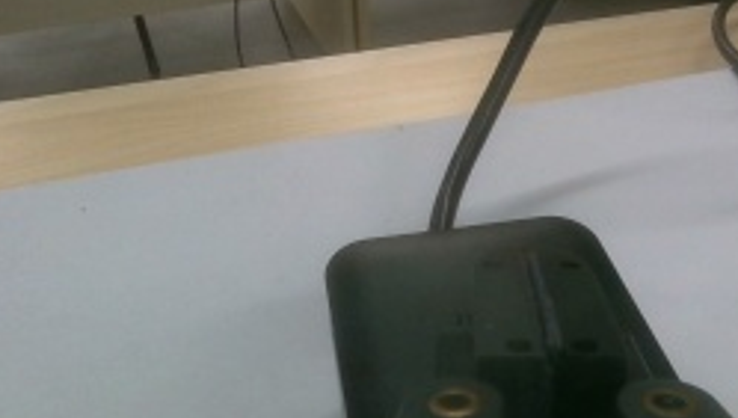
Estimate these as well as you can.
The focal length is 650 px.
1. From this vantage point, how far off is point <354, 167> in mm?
About 254 mm.
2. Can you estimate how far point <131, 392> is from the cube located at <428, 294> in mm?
About 111 mm.
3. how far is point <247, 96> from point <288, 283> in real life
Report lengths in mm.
About 148 mm.
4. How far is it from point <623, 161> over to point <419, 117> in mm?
About 104 mm.
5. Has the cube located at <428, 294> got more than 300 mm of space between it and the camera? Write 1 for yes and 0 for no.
0
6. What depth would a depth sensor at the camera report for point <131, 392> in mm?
About 186 mm.
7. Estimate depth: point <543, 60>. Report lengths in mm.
About 348 mm.
